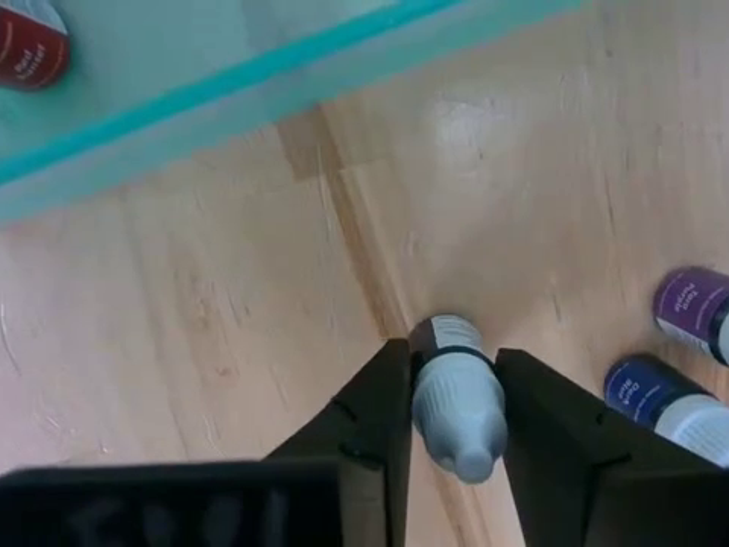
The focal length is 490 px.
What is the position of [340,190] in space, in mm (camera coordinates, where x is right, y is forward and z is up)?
(-5, 111, 18)

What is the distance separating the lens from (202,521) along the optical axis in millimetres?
37

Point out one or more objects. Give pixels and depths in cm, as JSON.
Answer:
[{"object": "small white-capped bottle", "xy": [454, 414], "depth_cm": 8.0}]

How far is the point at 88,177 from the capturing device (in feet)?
0.364

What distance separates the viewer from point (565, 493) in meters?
0.067

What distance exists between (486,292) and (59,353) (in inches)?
3.94

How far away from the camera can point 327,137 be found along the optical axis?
0.109 m

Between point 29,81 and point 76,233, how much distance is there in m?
0.031

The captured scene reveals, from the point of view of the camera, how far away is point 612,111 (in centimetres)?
10.7

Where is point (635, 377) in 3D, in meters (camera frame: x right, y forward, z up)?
(0.065, 0.111, -0.025)

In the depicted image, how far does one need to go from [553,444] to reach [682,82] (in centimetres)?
9.0

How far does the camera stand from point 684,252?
11.4cm

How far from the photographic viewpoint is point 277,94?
10.7cm

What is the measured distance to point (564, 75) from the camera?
10.5cm

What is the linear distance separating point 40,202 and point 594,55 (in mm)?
125
